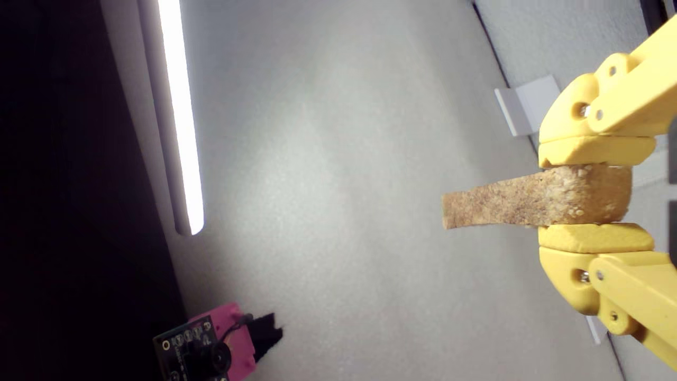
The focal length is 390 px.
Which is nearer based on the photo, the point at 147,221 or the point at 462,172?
the point at 147,221

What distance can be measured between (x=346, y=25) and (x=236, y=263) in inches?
13.86

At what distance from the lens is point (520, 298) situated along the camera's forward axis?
0.518 metres

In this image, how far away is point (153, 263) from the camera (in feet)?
1.199

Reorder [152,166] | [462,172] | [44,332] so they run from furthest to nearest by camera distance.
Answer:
[462,172] > [152,166] > [44,332]

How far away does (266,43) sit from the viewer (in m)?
0.489

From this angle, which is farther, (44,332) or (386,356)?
(386,356)

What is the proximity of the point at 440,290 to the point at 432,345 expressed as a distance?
64 millimetres

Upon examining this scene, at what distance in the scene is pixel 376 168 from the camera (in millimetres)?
495

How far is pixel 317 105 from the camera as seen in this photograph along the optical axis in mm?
491

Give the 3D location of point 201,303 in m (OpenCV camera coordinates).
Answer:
(-0.122, 0.099, 0.380)

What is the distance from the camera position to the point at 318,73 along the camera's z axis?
503 millimetres

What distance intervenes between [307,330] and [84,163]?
0.878 feet

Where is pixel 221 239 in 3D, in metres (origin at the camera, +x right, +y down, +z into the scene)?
(-0.109, 0.040, 0.404)

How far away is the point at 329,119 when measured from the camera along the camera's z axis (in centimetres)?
49.2

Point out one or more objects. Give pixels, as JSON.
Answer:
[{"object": "bread", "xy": [529, 203]}]

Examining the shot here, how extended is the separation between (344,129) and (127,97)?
0.796ft

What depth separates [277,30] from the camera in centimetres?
49.9
